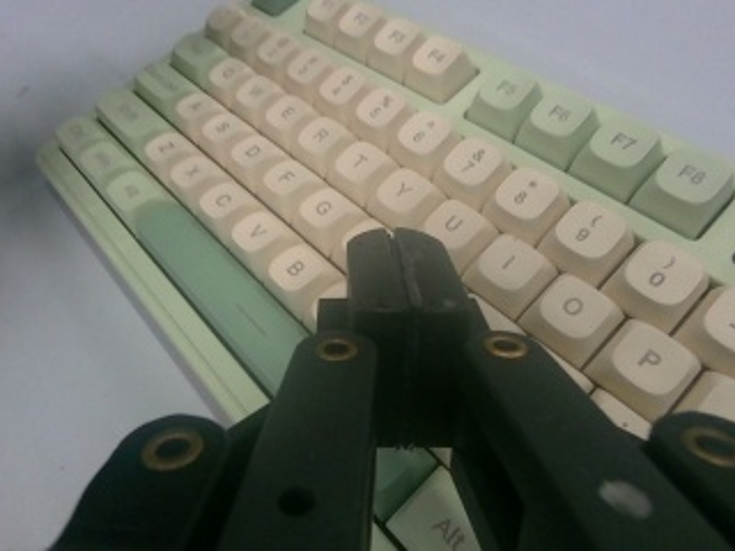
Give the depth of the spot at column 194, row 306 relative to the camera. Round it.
6in
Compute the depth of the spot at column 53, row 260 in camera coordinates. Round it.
8in
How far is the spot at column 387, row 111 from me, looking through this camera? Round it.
6in
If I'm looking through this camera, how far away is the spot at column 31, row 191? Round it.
8in
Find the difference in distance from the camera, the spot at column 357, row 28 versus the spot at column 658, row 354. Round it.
3in
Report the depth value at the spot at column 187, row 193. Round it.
6in
